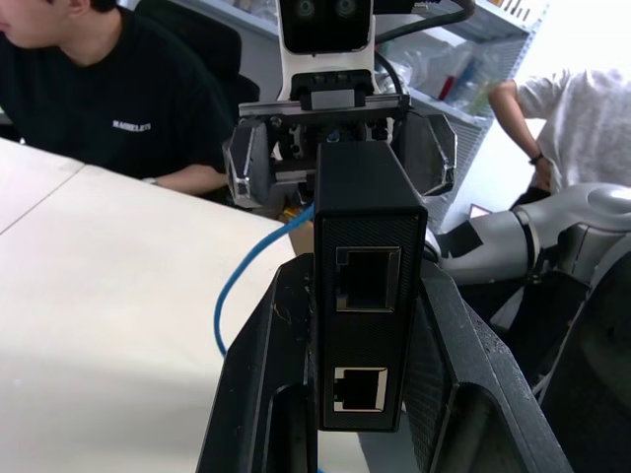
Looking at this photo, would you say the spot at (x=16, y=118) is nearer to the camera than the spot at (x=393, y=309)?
no
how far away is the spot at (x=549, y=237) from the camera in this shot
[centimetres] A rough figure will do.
roughly 33 cm
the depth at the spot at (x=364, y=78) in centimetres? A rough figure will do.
roughly 18 cm
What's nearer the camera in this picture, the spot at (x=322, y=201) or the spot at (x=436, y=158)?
the spot at (x=322, y=201)
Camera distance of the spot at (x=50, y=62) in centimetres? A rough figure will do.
roughly 81 cm
